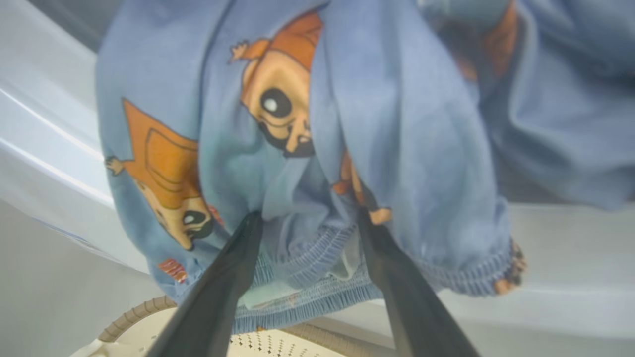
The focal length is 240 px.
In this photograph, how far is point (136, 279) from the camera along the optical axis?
0.307m

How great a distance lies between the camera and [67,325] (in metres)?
0.265

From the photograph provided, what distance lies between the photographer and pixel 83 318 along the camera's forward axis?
0.272 metres

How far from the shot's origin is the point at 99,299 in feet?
0.939

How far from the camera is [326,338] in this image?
0.621 ft

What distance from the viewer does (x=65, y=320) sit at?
26.8cm
